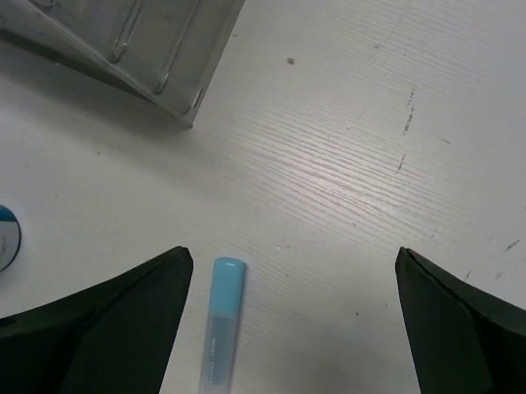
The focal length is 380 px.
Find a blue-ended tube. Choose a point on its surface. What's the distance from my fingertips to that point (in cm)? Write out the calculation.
Where the fingertips would meet: pixel (293, 257), depth ≈ 14.9 cm
Blue-ended tube: pixel (221, 331), depth ≈ 30.3 cm
Forward = object depth − fingertip depth = 30.3 − 14.9 = 15.4 cm
Right of the fingertips ≈ -6.4 cm
Down from the fingertips ≈ 7.6 cm
Total distance = √(forward² + right² + down²) = √(15.4² + (-6.4)² + 7.6²) = 18.3 cm
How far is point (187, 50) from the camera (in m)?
0.28
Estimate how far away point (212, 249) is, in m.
0.32
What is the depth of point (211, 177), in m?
0.33
